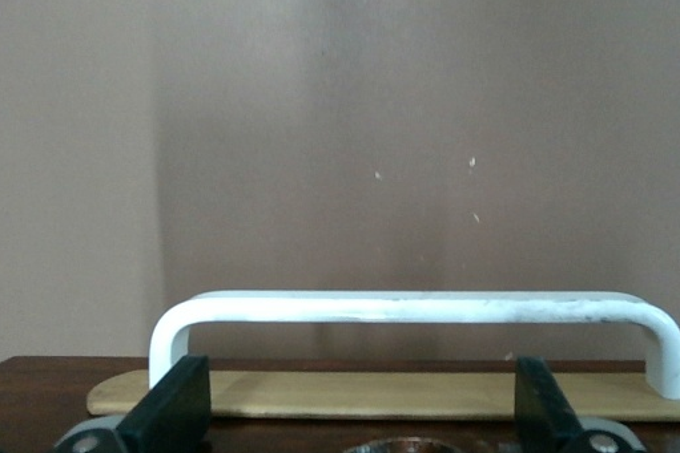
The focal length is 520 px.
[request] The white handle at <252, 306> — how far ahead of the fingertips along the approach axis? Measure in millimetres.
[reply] 7 mm forward.
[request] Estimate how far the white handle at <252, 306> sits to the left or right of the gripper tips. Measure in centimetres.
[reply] For the white handle at <252, 306>: 4 cm to the left.
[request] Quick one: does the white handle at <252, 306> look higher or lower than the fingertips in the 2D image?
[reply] The white handle at <252, 306> is higher in the 2D image.
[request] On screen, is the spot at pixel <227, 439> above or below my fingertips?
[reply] In the image, the spot at pixel <227, 439> is below the fingertips.
